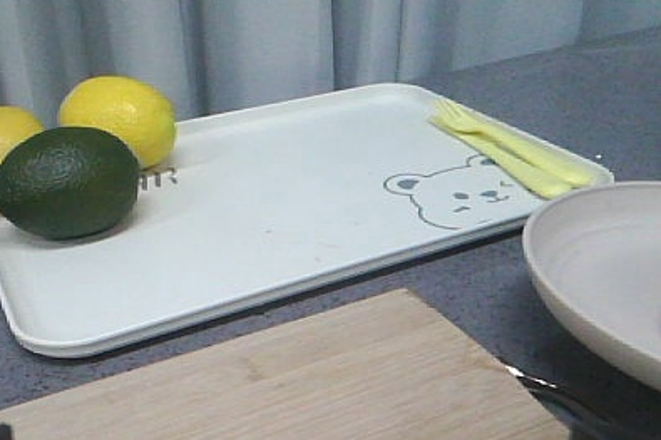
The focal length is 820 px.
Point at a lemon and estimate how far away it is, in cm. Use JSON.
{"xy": [129, 107], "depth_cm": 54.4}
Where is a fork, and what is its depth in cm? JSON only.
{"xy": [464, 122], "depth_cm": 62.1}
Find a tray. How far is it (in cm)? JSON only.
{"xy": [300, 194], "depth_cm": 54.1}
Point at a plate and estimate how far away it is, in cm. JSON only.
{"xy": [609, 248], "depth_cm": 45.1}
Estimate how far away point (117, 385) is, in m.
0.350
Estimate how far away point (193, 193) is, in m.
0.550
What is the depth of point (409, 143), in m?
0.617
